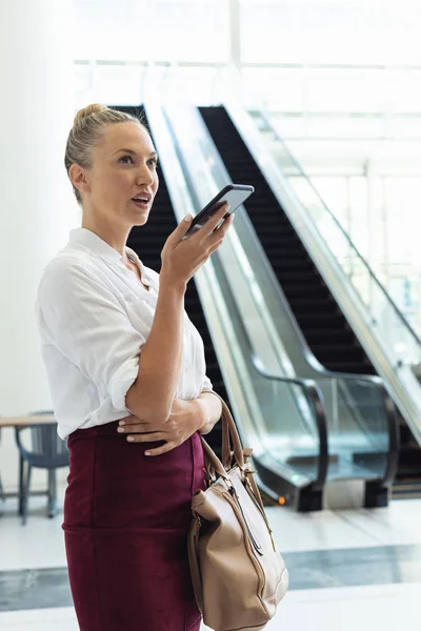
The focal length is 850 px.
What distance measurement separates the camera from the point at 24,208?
8539 millimetres

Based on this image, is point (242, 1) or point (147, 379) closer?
point (147, 379)

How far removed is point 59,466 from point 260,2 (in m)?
15.2

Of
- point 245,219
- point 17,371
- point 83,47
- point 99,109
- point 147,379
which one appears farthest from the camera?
point 83,47

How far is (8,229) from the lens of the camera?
27.9 feet

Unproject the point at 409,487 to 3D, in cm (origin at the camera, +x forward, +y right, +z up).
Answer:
(802, 188, -162)

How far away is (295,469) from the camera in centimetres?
735

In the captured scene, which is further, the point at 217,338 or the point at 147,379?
the point at 217,338

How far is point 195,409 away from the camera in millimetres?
1736

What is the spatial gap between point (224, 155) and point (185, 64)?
20.1 ft

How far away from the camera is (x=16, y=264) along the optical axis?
8.52 metres

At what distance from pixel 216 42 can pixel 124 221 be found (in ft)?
61.5

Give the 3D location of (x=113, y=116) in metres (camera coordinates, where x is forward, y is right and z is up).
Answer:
(1.82, -0.21, 0.43)

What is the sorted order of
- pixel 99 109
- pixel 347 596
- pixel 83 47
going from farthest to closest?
pixel 83 47 > pixel 347 596 > pixel 99 109

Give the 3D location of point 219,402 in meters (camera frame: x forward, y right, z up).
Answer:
(1.91, 0.02, -0.19)

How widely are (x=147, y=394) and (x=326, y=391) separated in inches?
241

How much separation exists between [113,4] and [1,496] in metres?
14.5

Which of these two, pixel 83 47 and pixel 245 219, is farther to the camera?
pixel 83 47

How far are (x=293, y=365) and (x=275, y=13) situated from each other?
13317 millimetres

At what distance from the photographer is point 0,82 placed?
866cm

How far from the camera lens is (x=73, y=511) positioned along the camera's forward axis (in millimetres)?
1665

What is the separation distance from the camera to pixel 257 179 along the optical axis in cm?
1348

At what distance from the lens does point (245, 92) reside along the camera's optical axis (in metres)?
16.6
